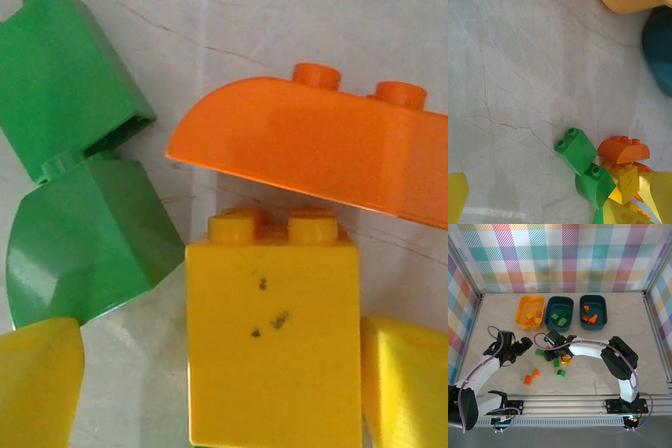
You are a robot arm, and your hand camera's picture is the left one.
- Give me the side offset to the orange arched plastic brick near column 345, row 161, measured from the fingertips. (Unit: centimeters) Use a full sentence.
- To line the gripper up with the orange arched plastic brick near column 345, row 161, it needs to move 2.2 cm to the right.
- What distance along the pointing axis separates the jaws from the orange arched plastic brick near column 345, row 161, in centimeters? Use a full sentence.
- Counting only the direction the gripper points, the orange arched plastic brick near column 345, row 161 is ahead of the jaw tips by 0.5 cm.
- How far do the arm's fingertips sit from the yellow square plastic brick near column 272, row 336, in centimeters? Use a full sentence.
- Measured at the fingertips, my distance to the yellow square plastic brick near column 272, row 336 is 1.4 cm.
